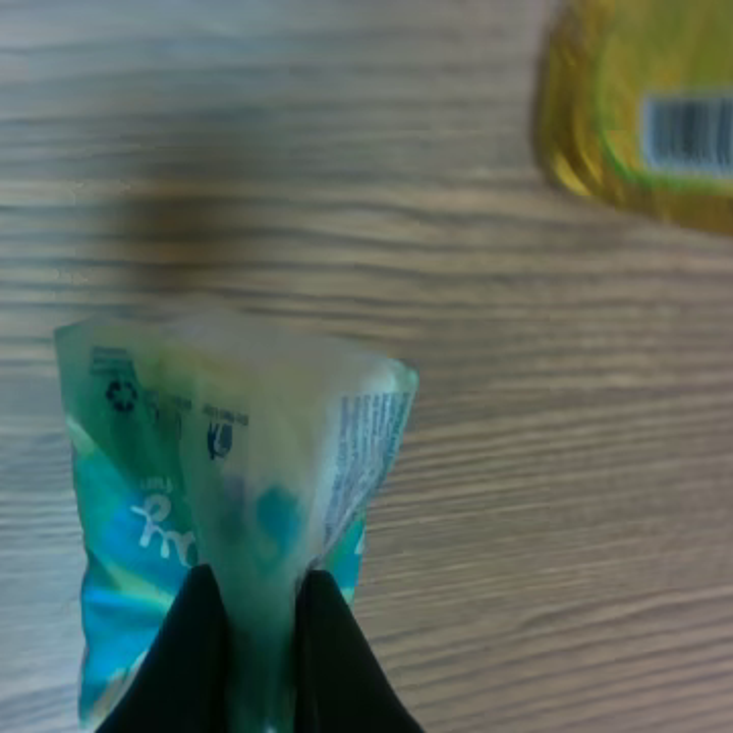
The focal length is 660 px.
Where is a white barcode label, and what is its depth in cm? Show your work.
Location: (703, 125)
Edge pixels: (702, 94), (702, 176)
Span in the image = 176 - 94 = 82 px
Real span ≈ 1.5 cm
Distance from the camera = focal length × real span / span in the image = 660 × 1.5 / 82 = 12.1 cm
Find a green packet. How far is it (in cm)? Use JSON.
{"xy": [245, 489], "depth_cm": 8.3}
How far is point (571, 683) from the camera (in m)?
0.269
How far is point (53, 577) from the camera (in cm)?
20.9
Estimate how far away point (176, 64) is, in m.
0.165
